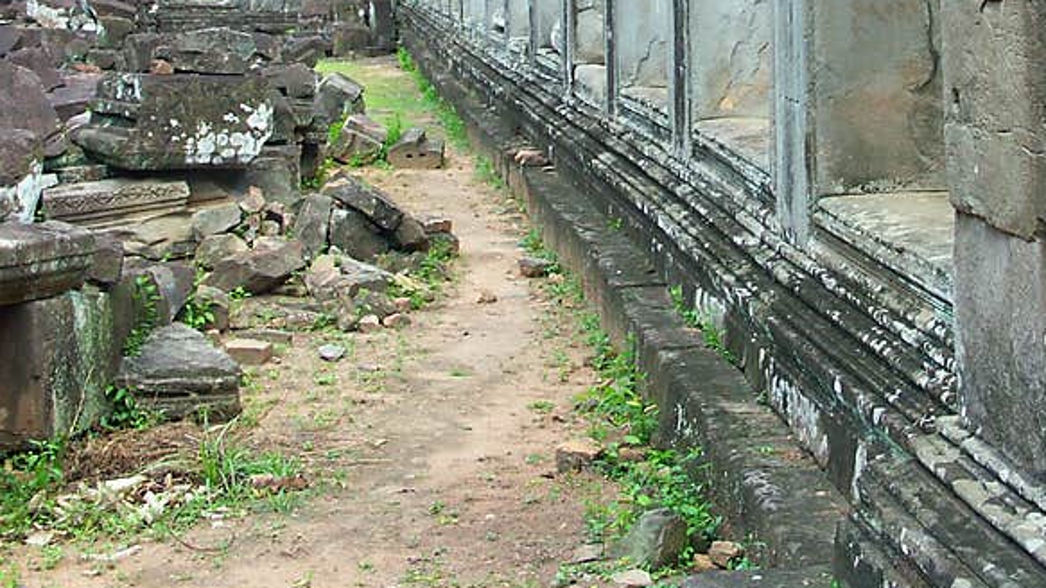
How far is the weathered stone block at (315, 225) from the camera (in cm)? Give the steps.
Edges: (317, 192), (307, 258)
Real span ≈ 35.4 cm
Apparent span = √((317 − 307)² + (258 − 192)²) = 67 px
Focal length ≈ 1640 px
Depth = focal length × real span / apparent span = 1640 × 35.4 / 67 = 866.5 cm
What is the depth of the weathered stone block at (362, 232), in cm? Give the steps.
Edges: (330, 218), (388, 252)
Real span ≈ 35.9 cm
Apparent span = √((388 − 330)² + (252 − 218)²) = 67 px
Depth = focal length × real span / apparent span = 1640 × 35.9 / 67 = 878.7 cm
